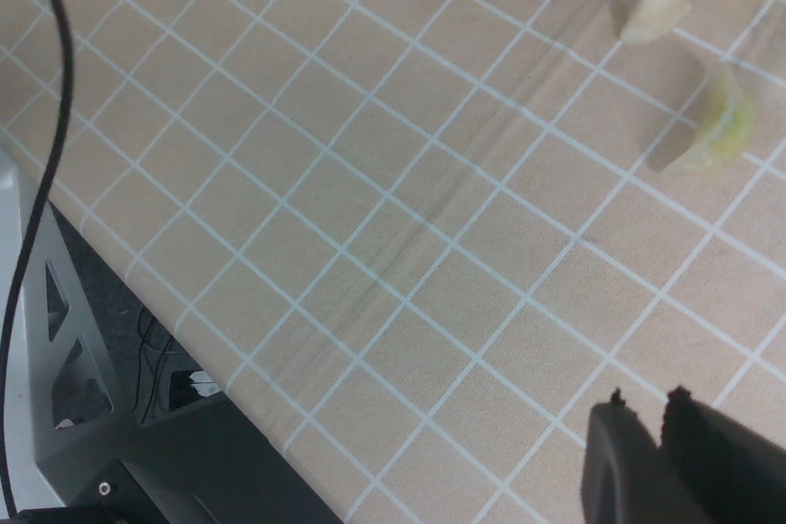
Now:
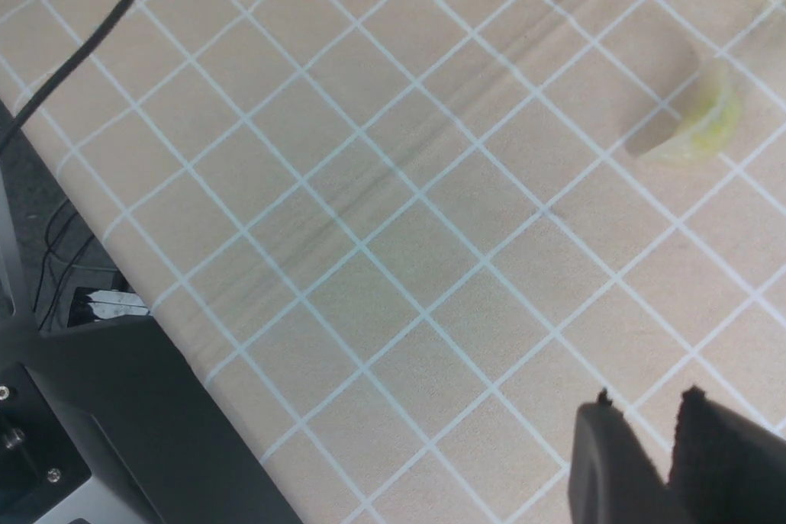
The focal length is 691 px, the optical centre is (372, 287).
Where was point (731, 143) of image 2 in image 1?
[754, 141]
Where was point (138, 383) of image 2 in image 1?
[231, 458]
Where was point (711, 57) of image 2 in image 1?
[716, 62]
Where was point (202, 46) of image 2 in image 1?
[235, 144]
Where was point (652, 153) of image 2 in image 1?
[673, 166]
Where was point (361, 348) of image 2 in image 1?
[421, 401]
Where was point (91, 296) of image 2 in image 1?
[190, 377]
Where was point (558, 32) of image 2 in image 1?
[561, 67]
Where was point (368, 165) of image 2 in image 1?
[401, 225]
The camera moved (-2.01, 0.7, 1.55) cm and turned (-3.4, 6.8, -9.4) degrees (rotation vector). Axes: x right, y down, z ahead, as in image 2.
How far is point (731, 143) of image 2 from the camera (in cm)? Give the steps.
Same point in image 1: (754, 141)
Lens distortion: small
With the camera's turn undone = (754, 141) rotated by (3.4, -6.8, 9.4) degrees = (678, 163)
Disparity in x = 678 - 731 = -53 px
Pixels from centre = 678 - 372 = 306 px
Depth = (focal length * move right - pixels from centre * move ahead) / disparity = (691 * (-2.01) - 306 * 1.55) / (-53) = (-1388.91 - 474.3) / (-53) = -1863.21 / (-53) = 35.2 cm
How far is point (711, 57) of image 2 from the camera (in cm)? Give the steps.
Same point in image 1: (716, 62)
Lens distortion: small
With the camera's turn undone = (716, 62) rotated by (3.4, -6.8, 9.4) degrees = (658, 80)
Disparity in x = 658 - 711 = -53 px
Pixels from centre = 658 - 372 = 286 px
Depth = (focal length * move right - pixels from centre * move ahead) / disparity = (691 * (-2.01) - 286 * 1.55) / (-53) = (-1388.91 - 443.3) / (-53) = -1832.21 / (-53) = 34.6 cm
